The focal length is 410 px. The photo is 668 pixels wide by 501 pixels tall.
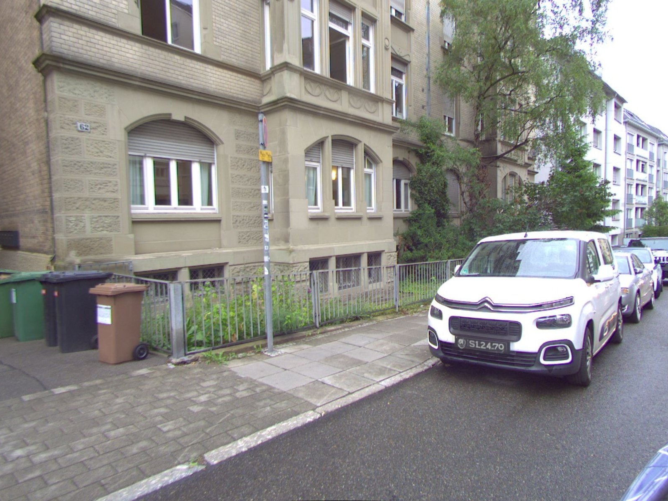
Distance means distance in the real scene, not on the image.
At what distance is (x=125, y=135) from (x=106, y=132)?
34cm

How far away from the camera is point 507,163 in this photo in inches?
765

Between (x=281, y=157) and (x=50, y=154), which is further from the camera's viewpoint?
(x=281, y=157)

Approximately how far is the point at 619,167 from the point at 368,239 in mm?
38854

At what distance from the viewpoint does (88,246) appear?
24.4ft

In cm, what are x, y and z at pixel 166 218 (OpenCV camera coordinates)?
(-344, -64, 855)

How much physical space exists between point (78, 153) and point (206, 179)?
2.74 meters

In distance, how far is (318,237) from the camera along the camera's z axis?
407 inches

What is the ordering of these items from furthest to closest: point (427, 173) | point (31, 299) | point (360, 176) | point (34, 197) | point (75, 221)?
point (427, 173) → point (360, 176) → point (34, 197) → point (75, 221) → point (31, 299)

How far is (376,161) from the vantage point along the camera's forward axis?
12251 mm

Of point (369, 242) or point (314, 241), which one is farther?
point (369, 242)

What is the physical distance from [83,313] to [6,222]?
22.5ft

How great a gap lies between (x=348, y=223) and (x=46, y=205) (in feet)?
21.9

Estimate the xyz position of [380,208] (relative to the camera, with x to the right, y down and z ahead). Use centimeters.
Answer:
(139, -120, 1237)

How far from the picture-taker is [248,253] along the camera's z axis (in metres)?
9.96

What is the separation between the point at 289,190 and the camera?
380 inches

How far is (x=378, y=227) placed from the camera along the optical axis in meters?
12.1

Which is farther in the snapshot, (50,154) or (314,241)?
(314,241)

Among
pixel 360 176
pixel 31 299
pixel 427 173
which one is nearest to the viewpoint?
pixel 31 299

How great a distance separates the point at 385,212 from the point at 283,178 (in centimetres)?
383

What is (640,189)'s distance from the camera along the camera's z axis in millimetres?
51021

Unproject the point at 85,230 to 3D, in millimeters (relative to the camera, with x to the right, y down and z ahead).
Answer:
(-4382, -335, 7366)

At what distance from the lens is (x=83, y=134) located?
7.30 metres
